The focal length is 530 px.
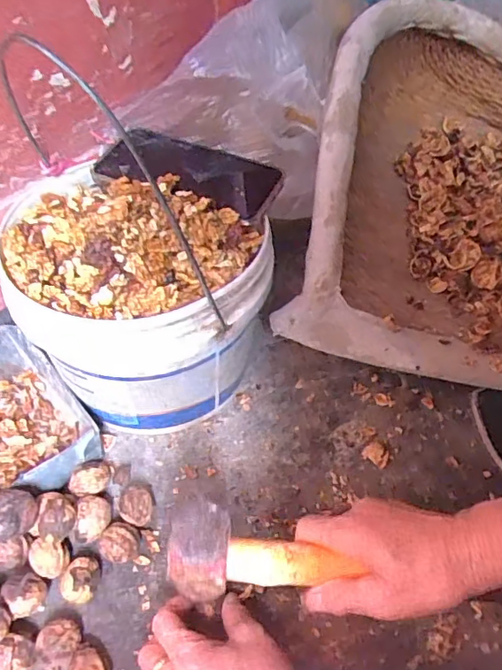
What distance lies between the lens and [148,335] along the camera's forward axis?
0.378 meters

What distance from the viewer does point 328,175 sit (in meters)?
0.531

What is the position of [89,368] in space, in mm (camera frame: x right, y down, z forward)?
(-125, 27, 413)

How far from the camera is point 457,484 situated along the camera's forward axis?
0.476 meters

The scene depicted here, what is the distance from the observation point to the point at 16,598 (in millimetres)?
376

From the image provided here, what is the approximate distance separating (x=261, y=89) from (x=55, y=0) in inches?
6.99

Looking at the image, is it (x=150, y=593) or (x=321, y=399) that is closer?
(x=150, y=593)

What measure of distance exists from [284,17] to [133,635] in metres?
0.619

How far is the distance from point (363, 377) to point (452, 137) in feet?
1.348

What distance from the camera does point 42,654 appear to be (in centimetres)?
36.4

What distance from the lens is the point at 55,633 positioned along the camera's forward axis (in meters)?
0.367

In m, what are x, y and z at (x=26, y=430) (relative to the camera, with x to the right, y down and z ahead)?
(-0.205, 0.088, 0.485)

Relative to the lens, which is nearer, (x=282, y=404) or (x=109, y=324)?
(x=109, y=324)

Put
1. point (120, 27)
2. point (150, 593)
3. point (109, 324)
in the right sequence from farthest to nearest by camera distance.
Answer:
point (120, 27), point (150, 593), point (109, 324)

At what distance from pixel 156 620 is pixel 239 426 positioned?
0.197 meters

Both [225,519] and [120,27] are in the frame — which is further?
[120,27]

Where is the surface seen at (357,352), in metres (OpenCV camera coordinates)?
(0.099, 0.017, 0.493)

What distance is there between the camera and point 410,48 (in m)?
0.697

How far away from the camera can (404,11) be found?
24.16 inches

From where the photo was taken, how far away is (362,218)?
0.595m

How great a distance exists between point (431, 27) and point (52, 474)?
65.0cm

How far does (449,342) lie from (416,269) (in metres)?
0.093

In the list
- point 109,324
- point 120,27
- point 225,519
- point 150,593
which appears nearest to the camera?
point 225,519
